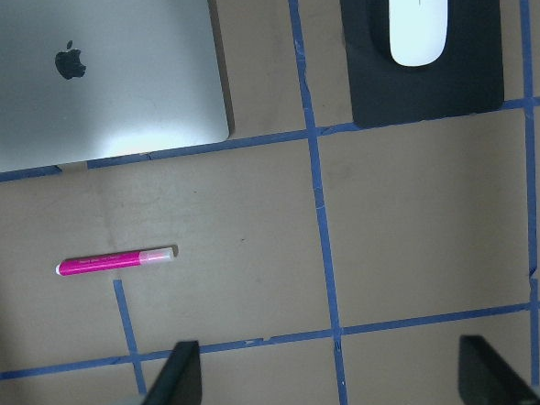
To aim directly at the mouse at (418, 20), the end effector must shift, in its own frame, up.
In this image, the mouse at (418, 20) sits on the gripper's right.
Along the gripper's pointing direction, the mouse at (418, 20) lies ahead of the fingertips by 0.283m.
